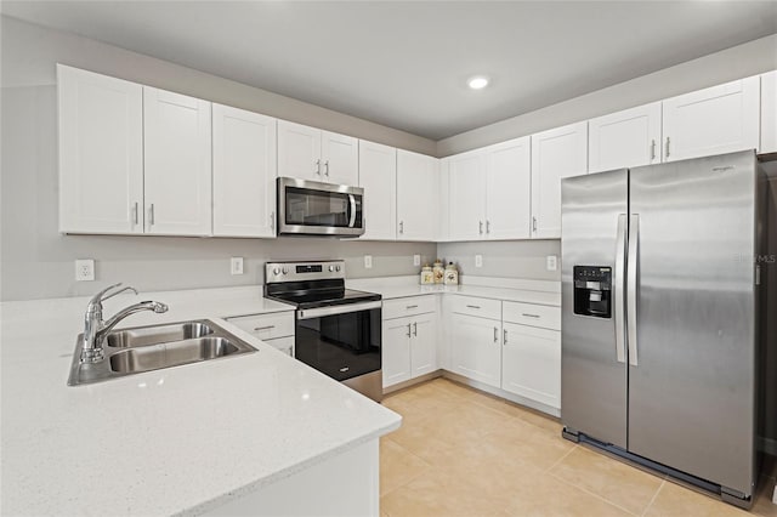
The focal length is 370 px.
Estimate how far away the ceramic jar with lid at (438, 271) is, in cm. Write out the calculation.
Edges: (438, 258), (438, 284)
Real size ~ 27.7 cm
Size in the image = 284 - 258 = 26 px
Distance from the camera = focal length * real size / size in the image = 370 * 27.7 / 26 = 394.2 cm
